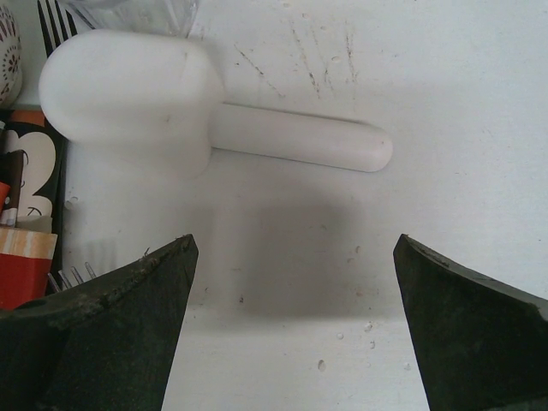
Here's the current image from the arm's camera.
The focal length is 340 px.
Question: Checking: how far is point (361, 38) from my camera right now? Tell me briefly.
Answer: Point (361, 38) sits about 20.8 centimeters away.

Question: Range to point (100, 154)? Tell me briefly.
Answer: I'd say 18.4 centimeters.

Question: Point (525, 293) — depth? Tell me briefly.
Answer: Point (525, 293) sits about 7.6 centimeters away.

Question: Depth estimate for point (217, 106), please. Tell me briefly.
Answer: It's roughly 18.6 centimeters from the lens.

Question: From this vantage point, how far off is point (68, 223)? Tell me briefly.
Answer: The camera is 19.1 centimeters from point (68, 223).

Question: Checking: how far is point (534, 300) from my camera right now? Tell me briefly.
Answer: Roughly 7.1 centimeters.

